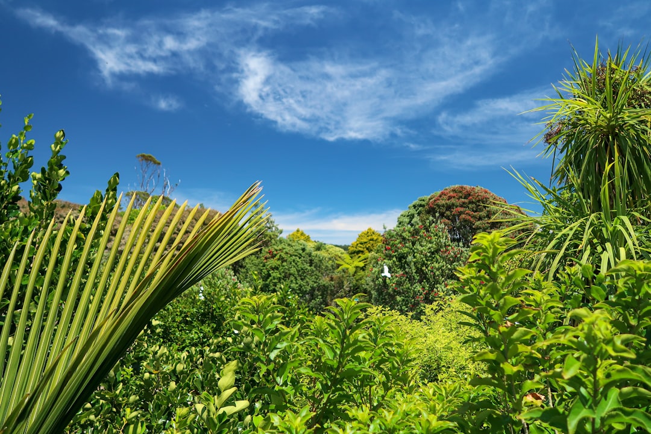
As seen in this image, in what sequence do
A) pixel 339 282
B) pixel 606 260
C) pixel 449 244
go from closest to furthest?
pixel 606 260 → pixel 449 244 → pixel 339 282

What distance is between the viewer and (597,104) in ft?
15.2

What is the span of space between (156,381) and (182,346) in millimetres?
3246

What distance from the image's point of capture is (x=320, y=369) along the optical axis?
67.8 inches

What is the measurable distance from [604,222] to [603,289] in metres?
3.21

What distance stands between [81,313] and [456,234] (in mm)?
14391

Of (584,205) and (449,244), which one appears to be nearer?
(584,205)

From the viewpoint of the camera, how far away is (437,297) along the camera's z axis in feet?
29.1

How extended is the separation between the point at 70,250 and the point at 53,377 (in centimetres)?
37

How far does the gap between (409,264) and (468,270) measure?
9748 mm

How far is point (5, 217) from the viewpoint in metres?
1.93

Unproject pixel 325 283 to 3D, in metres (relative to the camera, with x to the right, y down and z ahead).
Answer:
(0.01, 2.49, 14.42)

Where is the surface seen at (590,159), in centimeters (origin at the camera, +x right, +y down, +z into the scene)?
(334, -73, 482)

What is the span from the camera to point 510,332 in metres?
0.99

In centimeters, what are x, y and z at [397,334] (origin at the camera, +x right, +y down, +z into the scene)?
(38, 62, 202)

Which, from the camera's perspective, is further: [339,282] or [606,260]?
[339,282]

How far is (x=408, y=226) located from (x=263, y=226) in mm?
10057

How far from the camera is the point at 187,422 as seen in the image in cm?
132

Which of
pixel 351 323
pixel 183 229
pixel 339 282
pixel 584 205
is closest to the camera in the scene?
pixel 183 229

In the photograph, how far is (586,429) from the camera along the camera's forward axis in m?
0.79

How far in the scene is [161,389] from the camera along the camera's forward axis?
200 cm

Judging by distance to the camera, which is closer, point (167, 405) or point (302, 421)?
point (302, 421)

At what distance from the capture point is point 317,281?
1387 cm
